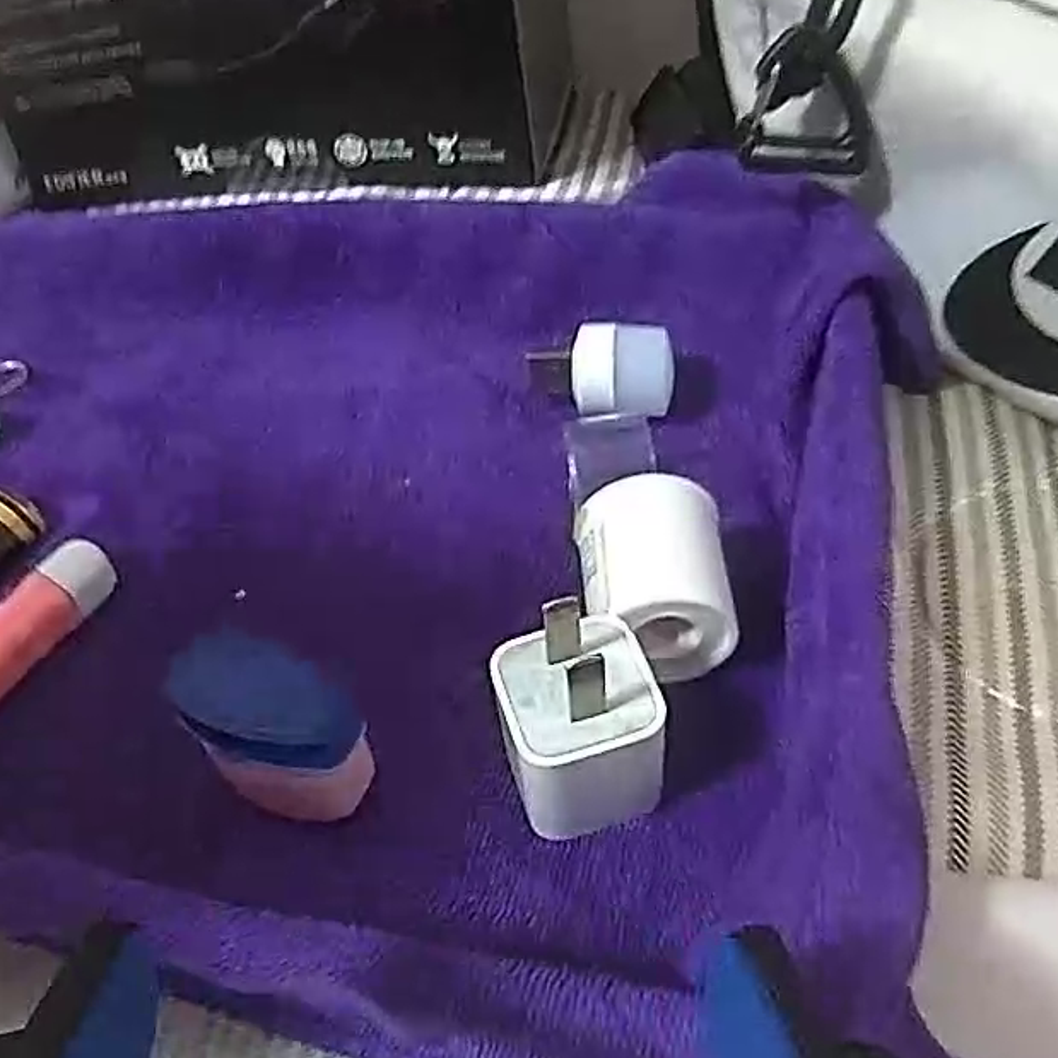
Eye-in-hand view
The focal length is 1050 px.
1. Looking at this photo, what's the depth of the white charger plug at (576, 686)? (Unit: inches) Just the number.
7.0
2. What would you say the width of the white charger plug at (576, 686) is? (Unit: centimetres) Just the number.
2.7
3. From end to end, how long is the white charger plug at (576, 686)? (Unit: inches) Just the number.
1.6
